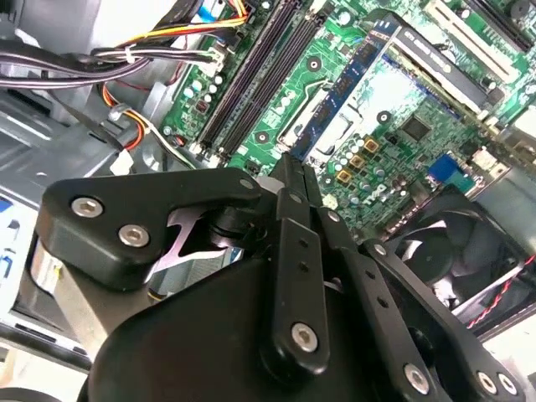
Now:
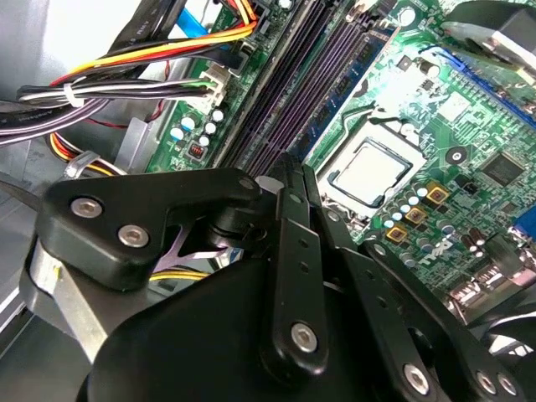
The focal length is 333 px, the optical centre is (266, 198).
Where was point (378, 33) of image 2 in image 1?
[326, 28]
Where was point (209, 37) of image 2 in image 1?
[216, 23]
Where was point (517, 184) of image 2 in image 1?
[427, 140]
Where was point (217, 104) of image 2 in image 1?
[218, 71]
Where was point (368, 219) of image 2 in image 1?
[324, 164]
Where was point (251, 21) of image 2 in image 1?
[243, 15]
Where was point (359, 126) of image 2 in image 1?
[315, 93]
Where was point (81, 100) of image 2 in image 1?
[133, 58]
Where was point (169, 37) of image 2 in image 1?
[192, 21]
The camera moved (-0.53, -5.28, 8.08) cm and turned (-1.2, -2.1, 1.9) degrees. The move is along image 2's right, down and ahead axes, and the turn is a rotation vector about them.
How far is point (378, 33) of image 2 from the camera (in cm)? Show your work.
In image 1: (326, 28)
Lens distortion: small
Corrected for the turn = (326, 28) rotated by (1.2, 2.1, -1.9) degrees = (334, 16)
Disparity in x = 334 - 378 = -44 px
Pixels from centre = 334 - 266 = 68 px
Depth = (focal length × move right - pixels from centre × move ahead) / disparity = (333 × (-0.53) - 68 × 8.08) / (-44) = (-176.49 - 549.44) / (-44) = -725.93 / (-44) = 16.5 cm
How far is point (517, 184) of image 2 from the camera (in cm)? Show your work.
In image 1: (427, 140)
Lens distortion: small
Corrected for the turn = (427, 140) rotated by (1.2, 2.1, -1.9) degrees = (441, 126)
Disparity in x = 441 - 517 = -76 px
Pixels from centre = 441 - 266 = 175 px
Depth = (focal length × move right - pixels from centre × move ahead) / disparity = (333 × (-0.53) - 175 × 8.08) / (-76) = (-176.49 - 1414) / (-76) = -1590.49 / (-76) = 20.9 cm
